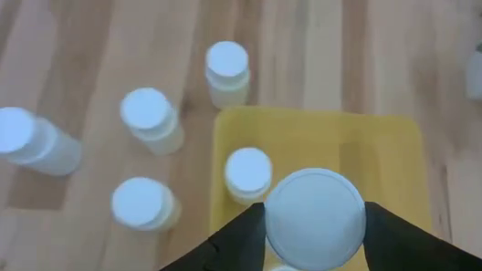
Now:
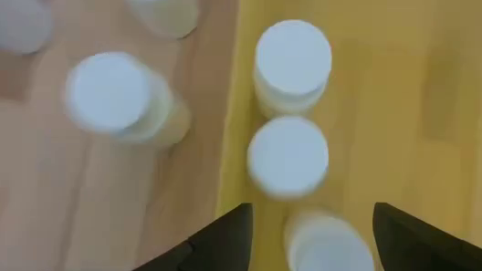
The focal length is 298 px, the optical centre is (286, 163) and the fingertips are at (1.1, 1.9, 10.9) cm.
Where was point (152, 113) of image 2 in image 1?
[162, 211]
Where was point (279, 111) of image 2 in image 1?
[245, 200]
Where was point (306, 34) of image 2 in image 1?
[255, 156]
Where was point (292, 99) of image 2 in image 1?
[251, 192]
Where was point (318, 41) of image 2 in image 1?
[262, 161]
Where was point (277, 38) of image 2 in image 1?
[239, 160]
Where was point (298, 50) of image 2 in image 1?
[251, 166]
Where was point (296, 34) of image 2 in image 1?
[250, 157]
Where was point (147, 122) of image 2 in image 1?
[160, 217]
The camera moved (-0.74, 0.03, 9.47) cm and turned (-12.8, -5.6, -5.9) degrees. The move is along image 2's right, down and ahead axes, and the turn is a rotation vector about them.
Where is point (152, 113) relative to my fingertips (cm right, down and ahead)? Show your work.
Match in image 1: (162, 211)
Lens distortion: small
With the camera's turn undone = (162, 211) rotated by (12.8, 5.6, 5.9) degrees = (195, 133)
Disparity in x = 195 - 152 = 43 px
Pixels from centre = 195 - 286 = -91 px
Depth = (focal length * move right - pixels from centre * move ahead) / disparity = (298 * (-0.74) - (-91) * 9.47) / 43 = (-220.52 - (-861.77)) / 43 = 641.25 / 43 = 14.9 cm
Right of the camera = (x - centre x) * depth / focal length = (152 - 286) * 14.9 / 298 = -6.7 cm
Down from the camera = (y - centre y) * depth / focal length = (113 - 163) * 14.9 / 298 = -2.5 cm
Offset = (right, down, depth) - fingertips = (-6.7, -2.5, 14.9) - (1.1, 1.9, 10.9) = (-7.8, -4.4, 4.0) cm
Would the fingertips close on that exact spot? no
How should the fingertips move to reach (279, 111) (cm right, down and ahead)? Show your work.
Match in image 1: (245, 200)
Lens distortion: small
With the camera's turn undone = (245, 200) rotated by (12.8, 5.6, 5.9) degrees = (274, 130)
Disparity in y = 130 - 111 = 19 px
Pixels from centre = 130 - 163 = -33 px
Depth = (focal length * move down - pixels from centre * move ahead) / disparity = (298 * 0.03 - (-33) * 9.47) / 19 = (8.94 - (-312.51)) / 19 = 321.45 / 19 = 16.9 cm
Right of the camera = (x - centre x) * depth / focal length = (279 - 286) * 16.9 / 298 = -0.4 cm
Down from the camera = (y - centre y) * depth / focal length = (111 - 163) * 16.9 / 298 = -2.9 cm
Offset = (right, down, depth) - fingertips = (-0.4, -2.9, 16.9) - (1.1, 1.9, 10.9) = (-1.5, -4.8, 6.0) cm
Would the fingertips close on that exact spot? no
